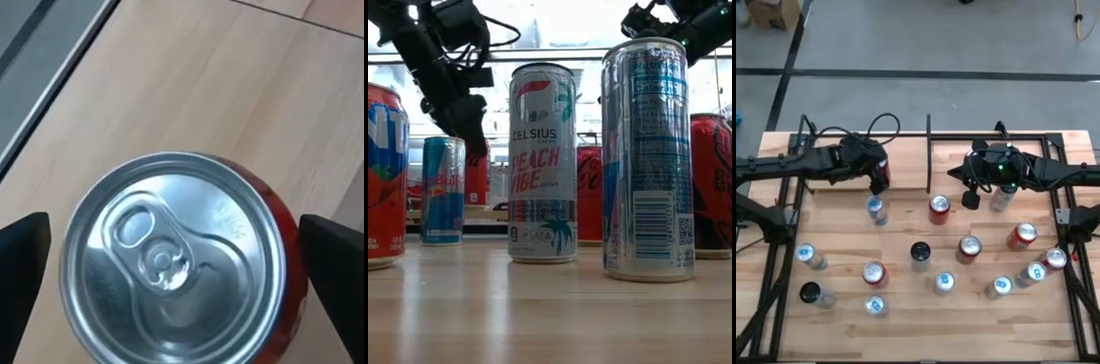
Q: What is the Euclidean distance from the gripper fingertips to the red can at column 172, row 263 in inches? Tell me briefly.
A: The red can at column 172, row 263 sits 1 inch from the gripper's fingertips.
